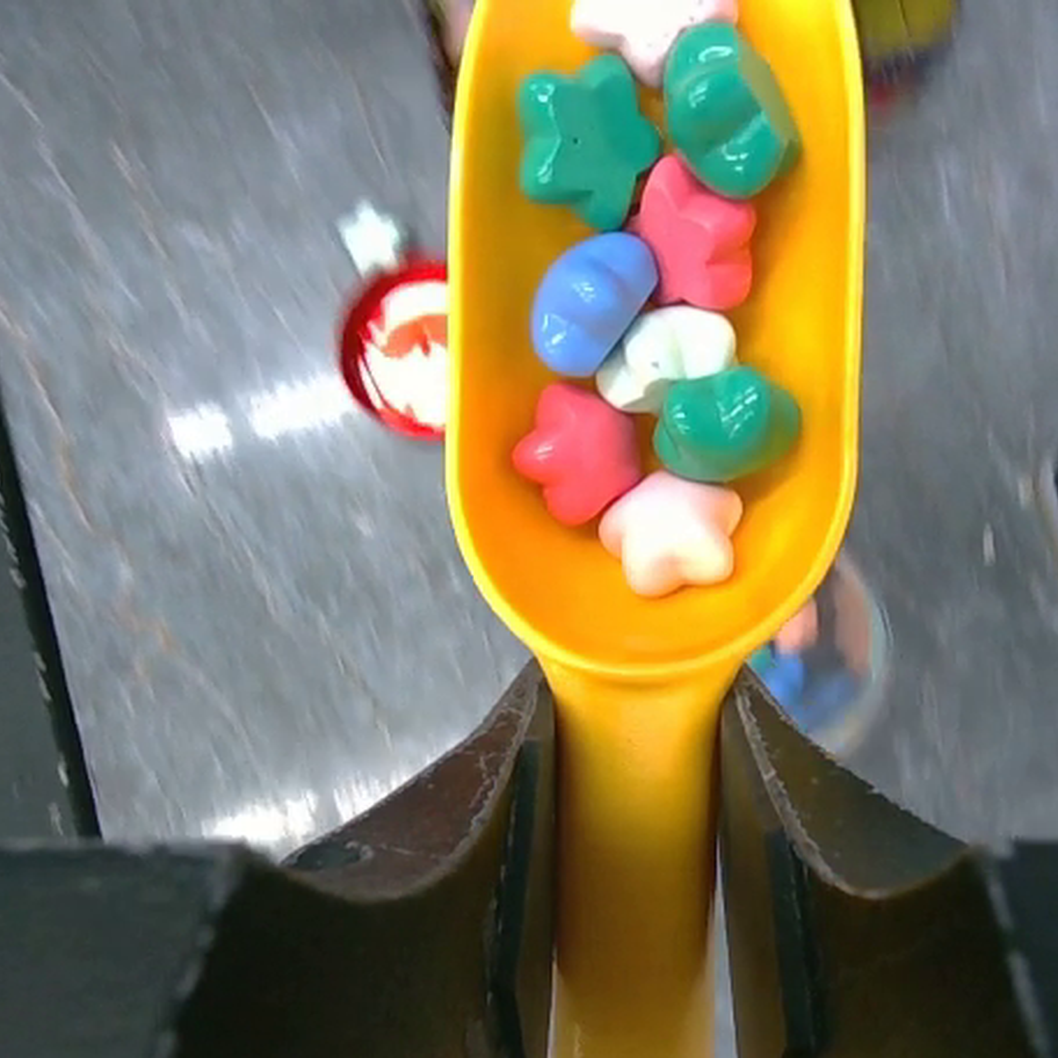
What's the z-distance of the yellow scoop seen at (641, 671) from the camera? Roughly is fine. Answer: 12 centimetres.
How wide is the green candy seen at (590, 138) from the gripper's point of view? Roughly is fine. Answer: 2 centimetres.
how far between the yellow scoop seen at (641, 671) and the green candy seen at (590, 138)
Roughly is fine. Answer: 8 centimetres.
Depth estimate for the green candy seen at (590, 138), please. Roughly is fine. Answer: 14 centimetres.
